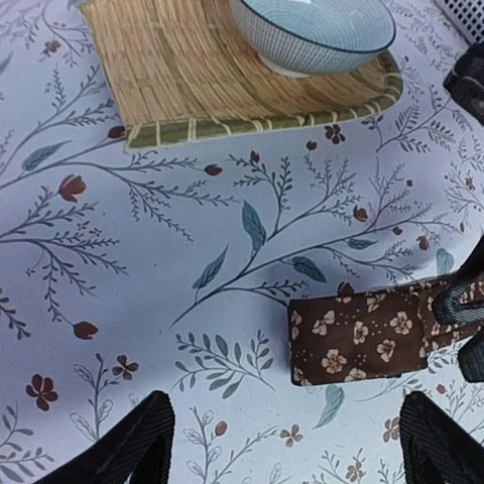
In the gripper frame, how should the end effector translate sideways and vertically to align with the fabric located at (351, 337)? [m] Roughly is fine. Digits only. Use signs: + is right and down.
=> [0.03, 0.02]
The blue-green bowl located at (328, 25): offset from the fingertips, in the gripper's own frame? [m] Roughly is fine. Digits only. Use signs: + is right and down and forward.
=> [0.03, -0.13, 0.21]
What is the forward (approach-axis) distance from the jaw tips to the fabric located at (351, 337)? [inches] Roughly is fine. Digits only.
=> 2
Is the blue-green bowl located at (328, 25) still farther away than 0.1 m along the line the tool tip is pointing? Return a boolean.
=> true
